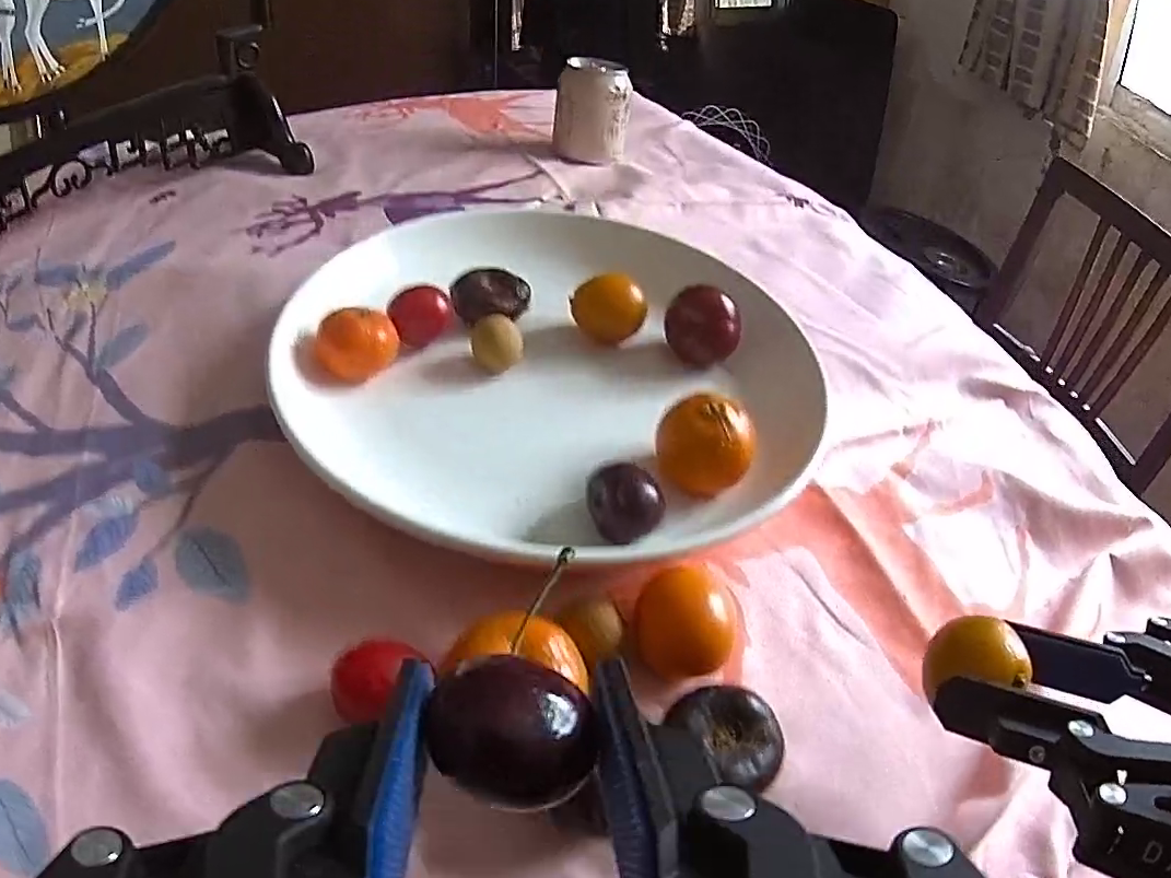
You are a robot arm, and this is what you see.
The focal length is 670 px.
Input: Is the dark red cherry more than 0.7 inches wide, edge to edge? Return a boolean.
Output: true
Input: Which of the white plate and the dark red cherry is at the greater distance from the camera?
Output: the white plate
